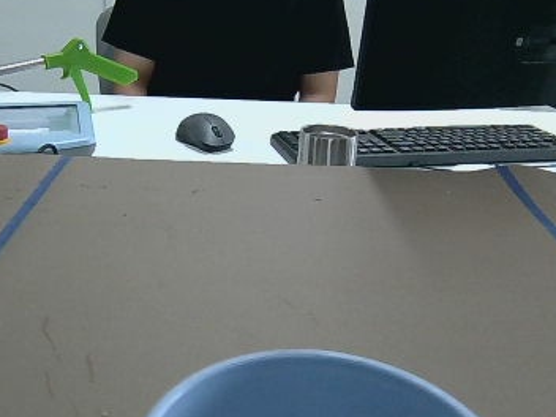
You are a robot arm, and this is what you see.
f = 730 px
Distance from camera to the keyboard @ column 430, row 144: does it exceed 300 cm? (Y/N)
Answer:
N
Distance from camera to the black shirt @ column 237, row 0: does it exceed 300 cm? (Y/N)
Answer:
N
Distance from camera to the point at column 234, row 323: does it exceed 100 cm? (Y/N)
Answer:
N
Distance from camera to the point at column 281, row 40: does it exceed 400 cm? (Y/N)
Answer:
N
